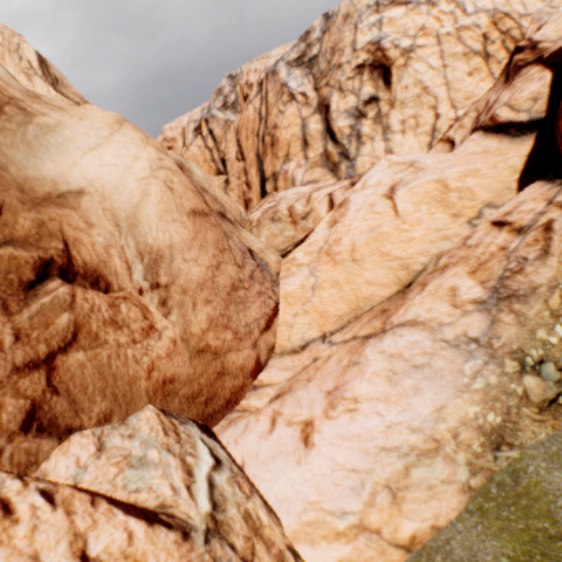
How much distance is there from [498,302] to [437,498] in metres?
3.61

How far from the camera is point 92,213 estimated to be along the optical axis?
8225 millimetres

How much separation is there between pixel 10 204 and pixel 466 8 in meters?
24.3

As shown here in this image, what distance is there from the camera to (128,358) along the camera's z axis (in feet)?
24.6

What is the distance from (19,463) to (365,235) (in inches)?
381

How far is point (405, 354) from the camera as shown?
924 cm

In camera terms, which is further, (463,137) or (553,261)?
(463,137)

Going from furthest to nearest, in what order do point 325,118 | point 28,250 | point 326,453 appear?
point 325,118 → point 326,453 → point 28,250

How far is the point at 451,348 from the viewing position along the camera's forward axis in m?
8.84

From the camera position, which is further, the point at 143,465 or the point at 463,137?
the point at 463,137

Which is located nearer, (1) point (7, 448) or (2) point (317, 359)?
(1) point (7, 448)

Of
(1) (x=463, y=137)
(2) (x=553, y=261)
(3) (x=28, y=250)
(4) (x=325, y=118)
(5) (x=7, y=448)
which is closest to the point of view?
(5) (x=7, y=448)

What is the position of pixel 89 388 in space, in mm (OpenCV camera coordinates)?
(-3117, 1734, 6883)

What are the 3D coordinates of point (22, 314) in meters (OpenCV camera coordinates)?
(-3.85, 0.50, 6.14)

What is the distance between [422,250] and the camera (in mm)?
11903

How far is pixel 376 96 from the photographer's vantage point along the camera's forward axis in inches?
946

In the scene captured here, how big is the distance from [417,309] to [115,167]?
692 cm

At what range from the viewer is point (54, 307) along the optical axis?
6547mm

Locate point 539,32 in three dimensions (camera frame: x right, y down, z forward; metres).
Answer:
(7.92, -7.77, 14.27)

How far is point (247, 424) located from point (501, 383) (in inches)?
190

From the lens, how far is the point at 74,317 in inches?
267

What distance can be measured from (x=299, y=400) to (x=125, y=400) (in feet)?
11.8

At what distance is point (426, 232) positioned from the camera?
12126 mm
